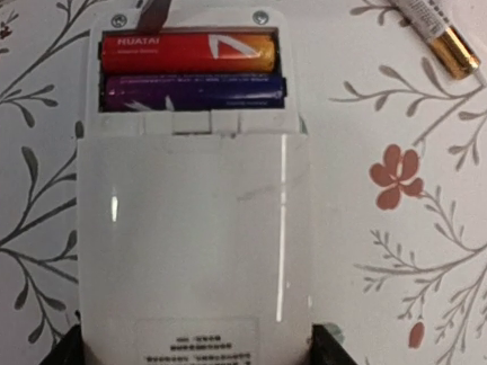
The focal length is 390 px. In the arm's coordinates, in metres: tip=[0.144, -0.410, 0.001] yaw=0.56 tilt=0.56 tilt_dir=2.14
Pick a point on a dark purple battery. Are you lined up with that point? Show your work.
Dark purple battery: pixel (143, 92)
Going straight down, the gripper lands at: (197, 345)
Gap right in the picture ≈ -0.013 m
Gap up in the picture ≈ 0.065 m
Picture right, in the arm's axes = (cos(yaw), sin(yaw)) = (cos(0.56), sin(0.56)) = (0.847, 0.531)
Picture up, in the arm's axes = (-sin(yaw), cos(yaw)) = (-0.531, 0.847)
Move = gap right · picture right + gap up · picture up = -0.013 · (0.847, 0.531) + 0.065 · (-0.531, 0.847) = (-0.046, 0.048) m
Goal = tip + move = (0.144, -0.410) + (-0.046, 0.048) = (0.098, -0.362) m
Distance to move = √((-0.046)² + 0.048²) = 0.066 m
Lined up (within 0.02 m)? 0.066 ≥ 0.02, so no
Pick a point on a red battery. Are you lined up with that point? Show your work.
Red battery: pixel (207, 51)
Going straight down, the gripper lands at: (197, 345)
Gap right in the picture ≈ 0.002 m
Gap up in the picture ≈ 0.075 m
Picture right, in the arm's axes = (cos(yaw), sin(yaw)) = (cos(0.56), sin(0.56)) = (0.847, 0.531)
Picture up, in the arm's axes = (-sin(yaw), cos(yaw)) = (-0.531, 0.847)
Move = gap right · picture right + gap up · picture up = 0.002 · (0.847, 0.531) + 0.075 · (-0.531, 0.847) = (-0.038, 0.065) m
Goal = tip + move = (0.144, -0.410) + (-0.038, 0.065) = (0.106, -0.345) m
Distance to move = √((-0.038)² + 0.065²) = 0.075 m
Lined up (within 0.02 m)? 0.075 ≥ 0.02, so no
